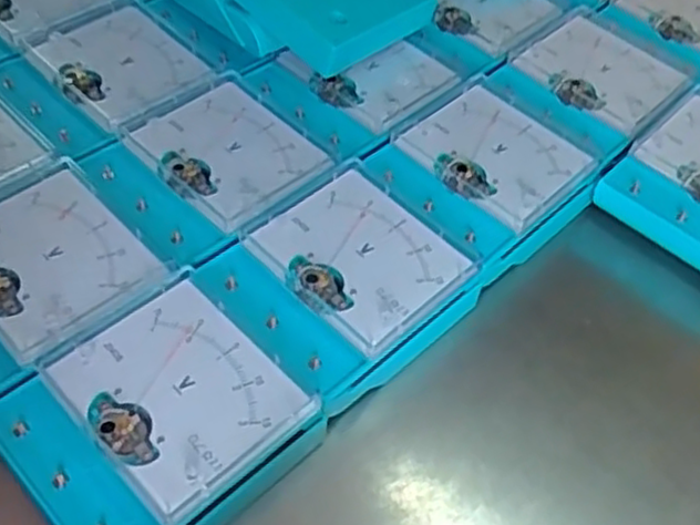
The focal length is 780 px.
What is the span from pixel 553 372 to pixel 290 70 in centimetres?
24.4

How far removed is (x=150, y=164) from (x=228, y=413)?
0.162 meters

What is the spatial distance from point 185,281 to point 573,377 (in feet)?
0.665

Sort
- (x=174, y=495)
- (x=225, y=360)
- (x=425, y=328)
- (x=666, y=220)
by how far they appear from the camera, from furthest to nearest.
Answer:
1. (x=666, y=220)
2. (x=425, y=328)
3. (x=225, y=360)
4. (x=174, y=495)

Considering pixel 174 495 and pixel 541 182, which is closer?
pixel 174 495

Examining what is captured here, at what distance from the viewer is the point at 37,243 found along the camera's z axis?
38.9cm

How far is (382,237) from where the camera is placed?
1.345 feet

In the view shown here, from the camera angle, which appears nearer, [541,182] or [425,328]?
[425,328]

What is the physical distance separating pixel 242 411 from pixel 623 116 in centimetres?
30.6

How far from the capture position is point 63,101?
0.460 metres

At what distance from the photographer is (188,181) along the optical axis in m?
0.427

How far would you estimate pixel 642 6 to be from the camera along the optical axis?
0.567 meters

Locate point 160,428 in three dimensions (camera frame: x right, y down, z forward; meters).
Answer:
(-0.081, 0.070, 0.334)

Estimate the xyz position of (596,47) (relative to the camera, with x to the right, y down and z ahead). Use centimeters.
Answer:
(16.6, -14.5, 52.4)

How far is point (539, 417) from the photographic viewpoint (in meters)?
0.385

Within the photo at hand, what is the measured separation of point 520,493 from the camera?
0.360m

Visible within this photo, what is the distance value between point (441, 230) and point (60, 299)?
7.59 inches

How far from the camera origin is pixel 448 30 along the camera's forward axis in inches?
21.27

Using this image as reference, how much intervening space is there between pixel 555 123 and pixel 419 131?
0.087 meters

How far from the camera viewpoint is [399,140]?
0.458 metres

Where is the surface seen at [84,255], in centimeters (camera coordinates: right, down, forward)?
(-13.0, -0.4, 38.7)

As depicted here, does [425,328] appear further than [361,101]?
No

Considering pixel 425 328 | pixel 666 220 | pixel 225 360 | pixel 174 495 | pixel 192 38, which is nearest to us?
pixel 174 495
